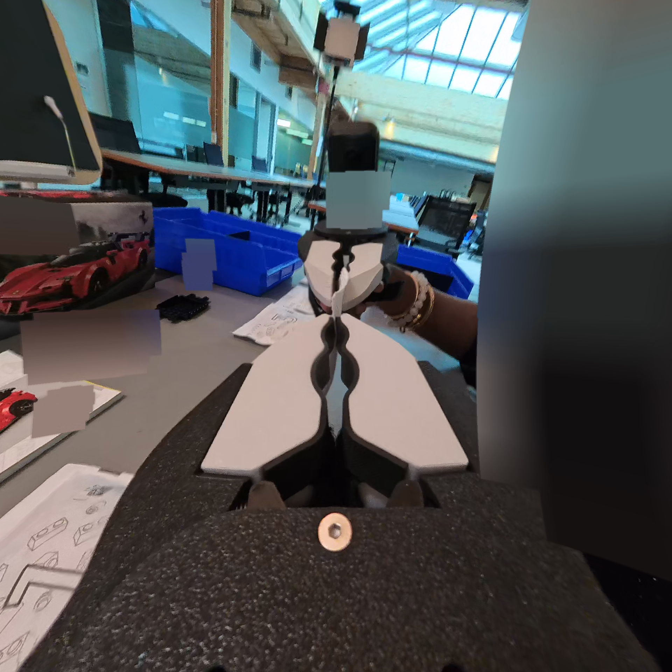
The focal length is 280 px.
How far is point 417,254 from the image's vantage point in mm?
827

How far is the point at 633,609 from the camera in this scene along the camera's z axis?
0.579ft

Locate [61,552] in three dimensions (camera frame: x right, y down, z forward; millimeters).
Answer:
(-146, 115, 150)

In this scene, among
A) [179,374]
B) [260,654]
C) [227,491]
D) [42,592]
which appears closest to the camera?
[260,654]

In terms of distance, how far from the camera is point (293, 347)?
103 millimetres

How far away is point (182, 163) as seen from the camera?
2.695 m

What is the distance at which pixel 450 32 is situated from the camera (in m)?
4.911

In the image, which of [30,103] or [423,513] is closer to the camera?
[423,513]

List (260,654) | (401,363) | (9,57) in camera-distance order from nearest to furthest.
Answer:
(260,654) → (401,363) → (9,57)

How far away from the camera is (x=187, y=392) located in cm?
29.9

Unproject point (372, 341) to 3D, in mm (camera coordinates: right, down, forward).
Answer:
(14, 2, 106)

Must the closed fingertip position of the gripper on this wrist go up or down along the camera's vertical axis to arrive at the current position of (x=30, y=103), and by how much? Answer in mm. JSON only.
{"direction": "up", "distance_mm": 292}

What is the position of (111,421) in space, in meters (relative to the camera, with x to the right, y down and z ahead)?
(-0.200, 0.076, 0.251)

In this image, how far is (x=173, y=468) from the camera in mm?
65

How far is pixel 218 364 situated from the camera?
13.82 inches

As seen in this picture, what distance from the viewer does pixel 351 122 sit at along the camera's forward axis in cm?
23.3

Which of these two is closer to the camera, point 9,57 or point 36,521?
point 36,521

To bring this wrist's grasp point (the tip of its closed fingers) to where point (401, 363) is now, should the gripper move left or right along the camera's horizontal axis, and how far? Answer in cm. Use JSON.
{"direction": "right", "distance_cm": 2.2}

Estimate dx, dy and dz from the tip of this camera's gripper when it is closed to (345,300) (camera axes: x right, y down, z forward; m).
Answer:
(0.007, -0.016, 0.046)

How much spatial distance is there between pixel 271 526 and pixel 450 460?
41 mm

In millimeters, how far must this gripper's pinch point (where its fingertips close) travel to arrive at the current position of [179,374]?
255

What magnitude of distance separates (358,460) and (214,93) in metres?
5.342

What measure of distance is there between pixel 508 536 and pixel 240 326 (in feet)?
1.428

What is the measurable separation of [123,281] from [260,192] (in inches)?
169.85

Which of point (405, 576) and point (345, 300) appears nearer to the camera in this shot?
point (405, 576)

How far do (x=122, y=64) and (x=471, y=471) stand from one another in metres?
6.402

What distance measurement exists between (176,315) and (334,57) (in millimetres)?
2258
